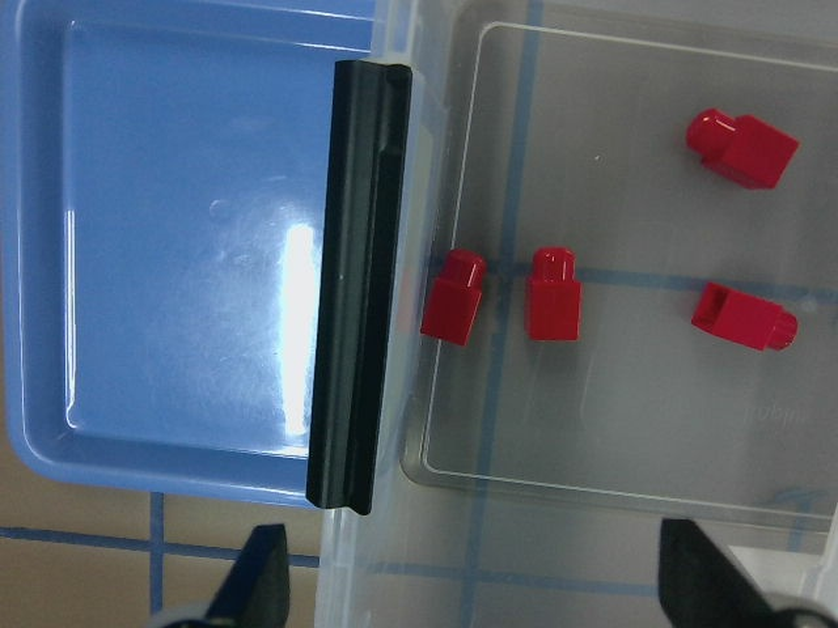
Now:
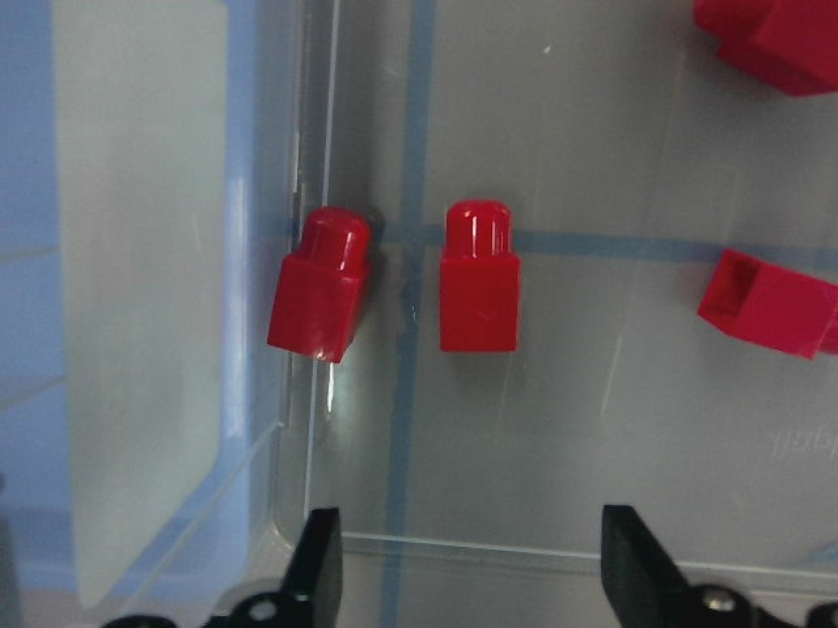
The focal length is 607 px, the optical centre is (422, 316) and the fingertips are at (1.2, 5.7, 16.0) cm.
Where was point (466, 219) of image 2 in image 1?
[547, 258]
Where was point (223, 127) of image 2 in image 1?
[422, 204]
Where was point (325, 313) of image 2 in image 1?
[459, 314]
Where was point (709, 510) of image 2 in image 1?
[704, 462]
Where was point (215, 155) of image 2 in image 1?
[420, 219]
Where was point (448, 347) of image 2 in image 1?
[535, 337]
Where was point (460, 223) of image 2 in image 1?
[542, 260]
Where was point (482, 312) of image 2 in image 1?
[558, 316]
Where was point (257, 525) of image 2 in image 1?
[395, 467]
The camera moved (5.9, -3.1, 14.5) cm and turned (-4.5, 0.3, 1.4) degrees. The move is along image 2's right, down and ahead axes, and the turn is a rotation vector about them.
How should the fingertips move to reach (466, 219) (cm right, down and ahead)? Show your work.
In image 1: (547, 258)
Lens distortion: small
Without the rotation = (547, 258) rotated by (4.5, -0.3, -1.4) degrees = (543, 206)
Shift in x = 543 - 466 = 77 px
Pixels from centre = 543 - 422 = 121 px
Depth = (focal length × move right - pixels from centre × move ahead) / shift = (607 × 5.9 - 121 × 14.5) / 77 = (3581.3 - 1754.5) / 77 = 1826.8 / 77 = 23.7 cm
Right of the camera = (x - centre x) × depth / focal length = (466 - 422) × 23.7 / 607 = 1.7 cm
Down from the camera = (y - centre y) × depth / focal length = (219 - 316) × 23.7 / 607 = -3.8 cm
Offset = (right, down, depth) - fingertips = (1.7, -3.8, 23.7) - (1.2, 5.7, 16.0) = (0.5, -9.5, 7.7) cm
Is that point where the fingertips would close? no
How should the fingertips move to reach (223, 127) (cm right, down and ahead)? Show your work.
In image 1: (422, 204)
Lens distortion: small
Without the rotation = (422, 204) rotated by (4.5, -0.3, -1.4) degrees = (415, 154)
Shift in x = 415 - 223 = 192 px
Pixels from centre = 415 - 422 = -7 px
Depth = (focal length × move right - pixels from centre × move ahead) / shift = (607 × 5.9 - (-7) × 14.5) / 192 = (3581.3 - (-101.5)) / 192 = 3682.8 / 192 = 19.2 cm
Right of the camera = (x - centre x) × depth / focal length = (223 - 422) × 19.2 / 607 = -6.3 cm
Down from the camera = (y - centre y) × depth / focal length = (127 - 316) × 19.2 / 607 = -6.0 cm
Offset = (right, down, depth) - fingertips = (-6.3, -6.0, 19.2) - (1.2, 5.7, 16.0) = (-7.5, -11.7, 3.2) cm
Is that point where the fingertips would close? no
